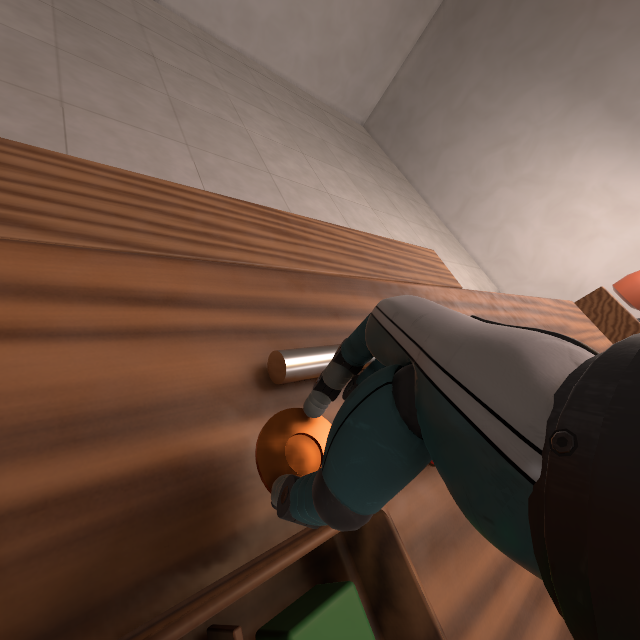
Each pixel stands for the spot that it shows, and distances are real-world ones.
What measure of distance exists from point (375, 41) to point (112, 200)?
543.7 cm

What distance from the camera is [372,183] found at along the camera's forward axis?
12.086 feet

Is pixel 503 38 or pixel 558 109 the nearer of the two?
pixel 558 109

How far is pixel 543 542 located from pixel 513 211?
4.599 metres

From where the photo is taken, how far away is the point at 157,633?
0.109 m

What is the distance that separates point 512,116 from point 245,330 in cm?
490.5

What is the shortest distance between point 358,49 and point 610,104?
3.211 m

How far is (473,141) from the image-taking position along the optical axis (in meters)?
4.120

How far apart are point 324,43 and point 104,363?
5537mm

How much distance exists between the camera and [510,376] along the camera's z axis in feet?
0.199

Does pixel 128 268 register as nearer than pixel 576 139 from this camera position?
Yes

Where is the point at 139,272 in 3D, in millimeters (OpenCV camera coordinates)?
(-149, -39, 257)

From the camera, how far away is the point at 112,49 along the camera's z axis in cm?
214.5

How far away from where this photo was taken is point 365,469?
0.089m

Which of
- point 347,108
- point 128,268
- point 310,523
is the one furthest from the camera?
point 347,108

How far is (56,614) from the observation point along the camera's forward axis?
133 mm

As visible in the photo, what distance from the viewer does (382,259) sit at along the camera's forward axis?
4.443ft

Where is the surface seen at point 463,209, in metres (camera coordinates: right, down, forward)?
(1.945, -1.498, 4.233)

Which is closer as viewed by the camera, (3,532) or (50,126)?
(3,532)

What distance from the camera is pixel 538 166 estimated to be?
11.776 feet

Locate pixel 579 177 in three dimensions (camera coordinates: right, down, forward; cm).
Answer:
(275.8, -151.5, 331.9)

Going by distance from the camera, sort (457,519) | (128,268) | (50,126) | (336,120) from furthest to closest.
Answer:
(336,120)
(50,126)
(457,519)
(128,268)

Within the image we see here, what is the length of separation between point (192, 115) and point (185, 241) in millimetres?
1995
